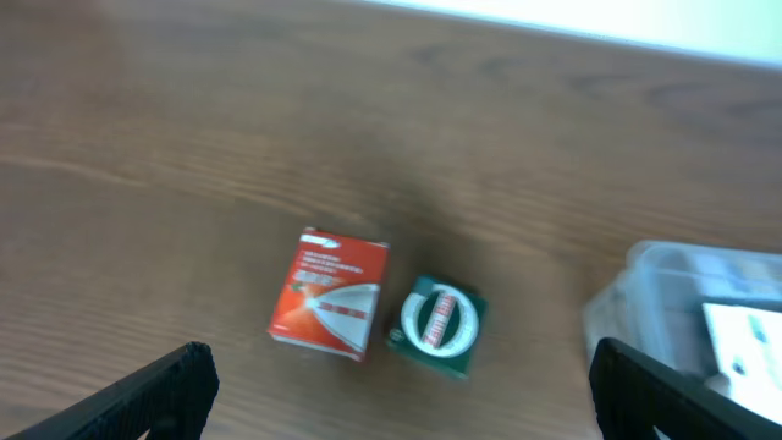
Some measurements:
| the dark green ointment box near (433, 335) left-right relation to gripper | right |
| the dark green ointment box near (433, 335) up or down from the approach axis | down |
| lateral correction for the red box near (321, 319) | left |
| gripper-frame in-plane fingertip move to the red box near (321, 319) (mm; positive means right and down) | [-53, 122] |
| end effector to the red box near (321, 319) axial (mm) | 160 |
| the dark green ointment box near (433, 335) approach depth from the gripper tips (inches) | 6.2 |
